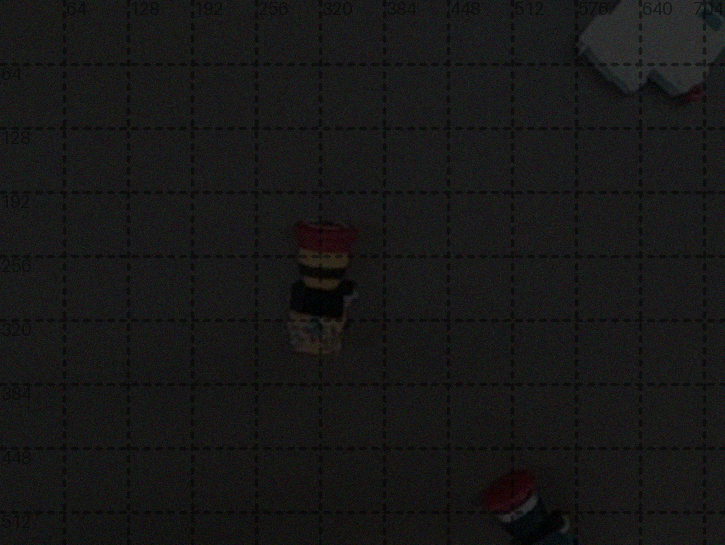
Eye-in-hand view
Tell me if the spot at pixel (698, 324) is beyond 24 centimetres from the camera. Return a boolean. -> True
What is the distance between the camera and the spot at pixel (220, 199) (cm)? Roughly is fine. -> 62 centimetres
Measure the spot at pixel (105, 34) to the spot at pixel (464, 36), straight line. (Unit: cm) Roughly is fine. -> 21 centimetres
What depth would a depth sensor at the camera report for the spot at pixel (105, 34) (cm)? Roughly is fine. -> 62 centimetres
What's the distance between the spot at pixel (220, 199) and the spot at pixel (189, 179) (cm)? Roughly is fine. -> 2 centimetres
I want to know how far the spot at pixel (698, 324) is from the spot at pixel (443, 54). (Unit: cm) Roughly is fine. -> 22 centimetres
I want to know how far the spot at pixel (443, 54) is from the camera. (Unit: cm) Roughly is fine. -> 59 centimetres
